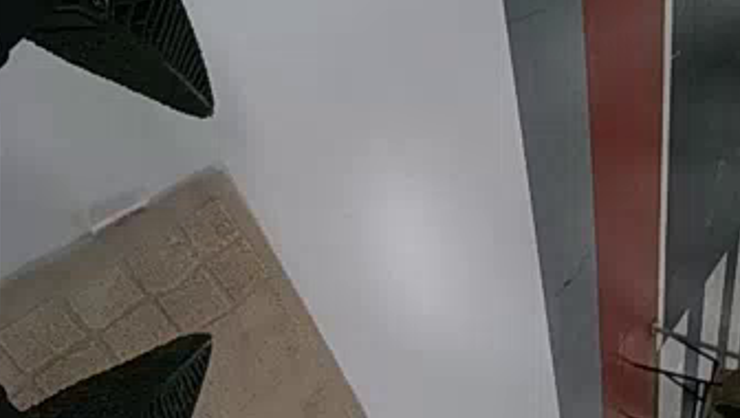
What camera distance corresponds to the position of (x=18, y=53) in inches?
7.80

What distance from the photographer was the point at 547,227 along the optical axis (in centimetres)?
201.2

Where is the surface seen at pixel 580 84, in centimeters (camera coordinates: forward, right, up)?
(199.4, 89.7, 53.1)

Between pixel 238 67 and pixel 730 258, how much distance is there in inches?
211.49

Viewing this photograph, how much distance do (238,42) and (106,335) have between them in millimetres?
159

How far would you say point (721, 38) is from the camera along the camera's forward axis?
3076 millimetres

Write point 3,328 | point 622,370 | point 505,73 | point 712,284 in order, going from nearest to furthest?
point 3,328
point 505,73
point 622,370
point 712,284

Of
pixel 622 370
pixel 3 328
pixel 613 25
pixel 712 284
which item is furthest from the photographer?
pixel 712 284

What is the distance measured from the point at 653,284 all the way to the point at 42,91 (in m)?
3.52

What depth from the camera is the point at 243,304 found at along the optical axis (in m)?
0.28

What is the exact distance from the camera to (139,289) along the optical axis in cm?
24.0

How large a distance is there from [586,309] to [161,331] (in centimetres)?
255.1

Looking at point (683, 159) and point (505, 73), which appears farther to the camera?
point (683, 159)

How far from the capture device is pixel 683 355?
3793mm

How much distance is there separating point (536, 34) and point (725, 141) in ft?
9.23

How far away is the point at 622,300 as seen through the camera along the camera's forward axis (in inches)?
107.23

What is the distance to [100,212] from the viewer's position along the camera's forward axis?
8.84 inches

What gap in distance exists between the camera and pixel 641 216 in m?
2.70

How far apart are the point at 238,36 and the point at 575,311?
8.005 feet

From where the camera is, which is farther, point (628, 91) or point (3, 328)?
point (628, 91)

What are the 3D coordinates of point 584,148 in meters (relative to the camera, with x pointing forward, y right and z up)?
(2.116, 0.975, 0.275)

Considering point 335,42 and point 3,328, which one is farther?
point 335,42

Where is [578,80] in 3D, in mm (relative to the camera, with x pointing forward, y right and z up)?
(1978, 880, 545)
